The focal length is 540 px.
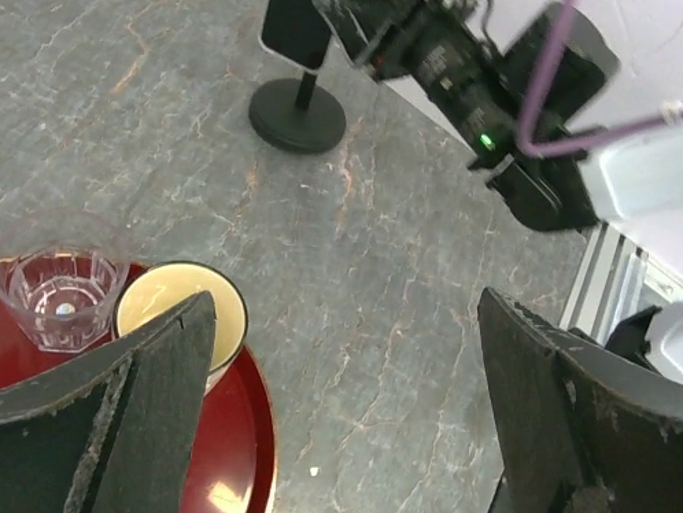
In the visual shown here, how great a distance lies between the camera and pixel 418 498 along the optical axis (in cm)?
46.3

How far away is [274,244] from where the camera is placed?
0.536 m

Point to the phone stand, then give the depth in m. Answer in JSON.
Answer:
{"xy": [296, 118], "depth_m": 0.599}

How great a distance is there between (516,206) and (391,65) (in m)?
0.151

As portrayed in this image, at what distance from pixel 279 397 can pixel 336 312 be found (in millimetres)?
102

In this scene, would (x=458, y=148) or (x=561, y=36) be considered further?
(x=458, y=148)

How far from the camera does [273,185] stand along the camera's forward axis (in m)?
0.571

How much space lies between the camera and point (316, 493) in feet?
1.428

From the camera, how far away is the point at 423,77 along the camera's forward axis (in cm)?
42.1

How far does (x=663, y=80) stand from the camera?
59.0cm

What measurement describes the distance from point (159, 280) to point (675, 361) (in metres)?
0.396

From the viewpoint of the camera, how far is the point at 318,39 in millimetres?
488

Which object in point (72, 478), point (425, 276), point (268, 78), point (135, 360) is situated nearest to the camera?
point (72, 478)

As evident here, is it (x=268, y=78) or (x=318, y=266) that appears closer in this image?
(x=318, y=266)

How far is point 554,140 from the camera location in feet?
1.241

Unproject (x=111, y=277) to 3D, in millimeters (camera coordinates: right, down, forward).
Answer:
(-187, 17, 440)

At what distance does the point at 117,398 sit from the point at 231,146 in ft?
1.686

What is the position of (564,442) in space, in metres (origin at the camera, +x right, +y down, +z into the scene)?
(0.037, 0.031, 0.090)
